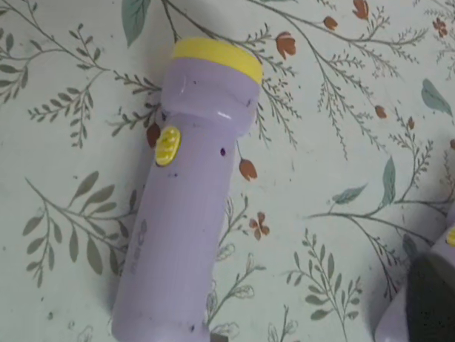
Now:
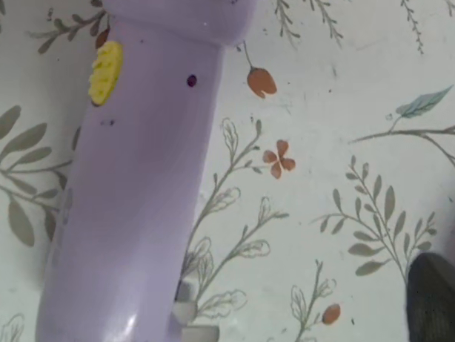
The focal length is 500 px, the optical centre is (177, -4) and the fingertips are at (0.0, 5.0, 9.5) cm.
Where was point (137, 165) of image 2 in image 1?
[192, 202]
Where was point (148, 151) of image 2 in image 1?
[198, 195]
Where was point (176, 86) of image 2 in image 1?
[214, 154]
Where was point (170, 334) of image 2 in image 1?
[204, 329]
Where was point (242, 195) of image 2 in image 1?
[236, 250]
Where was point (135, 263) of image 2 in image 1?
[188, 269]
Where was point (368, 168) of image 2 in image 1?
[316, 238]
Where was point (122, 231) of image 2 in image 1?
[182, 246]
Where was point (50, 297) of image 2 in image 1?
[126, 298]
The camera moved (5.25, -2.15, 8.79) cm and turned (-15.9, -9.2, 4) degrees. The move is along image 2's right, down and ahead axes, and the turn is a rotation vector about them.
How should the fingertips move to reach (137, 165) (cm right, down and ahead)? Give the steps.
In image 1: (192, 202)
Lens distortion: small
Corrected for the turn = (192, 202) rotated by (15.9, 9.2, -4) degrees = (279, 51)
Parallax in x = 279 - 137 = 142 px
Pixels from centre = 279 - 177 = 102 px
Depth = (focal length * move right - pixels from centre * move ahead) / parallax = (500 * 5.25 - 102 * 8.79) / 142 = (2625 - 896.58) / 142 = 1728.42 / 142 = 12.2 cm
Right of the camera: about -1.0 cm
Down from the camera: about 3.8 cm
Offset = (right, down, depth) - fingertips = (-1.0, 3.8, 12.2) - (0.0, 5.0, 9.5) = (-1.0, -1.2, 2.7) cm
Between the fingers? no
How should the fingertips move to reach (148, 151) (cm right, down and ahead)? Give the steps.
In image 1: (198, 195)
Lens distortion: small
Corrected for the turn = (198, 195) rotated by (15.9, 9.2, -4) degrees = (285, 45)
Parallax in x = 285 - 148 = 137 px
Pixels from centre = 285 - 177 = 108 px
Depth = (focal length * move right - pixels from centre * move ahead) / parallax = (500 * 5.25 - 108 * 8.79) / 137 = (2625 - 949.32) / 137 = 1675.68 / 137 = 12.2 cm
Right of the camera: about -0.7 cm
Down from the camera: about 3.6 cm
Offset = (right, down, depth) - fingertips = (-0.7, 3.6, 12.2) - (0.0, 5.0, 9.5) = (-0.7, -1.4, 2.7) cm
Between the fingers? no
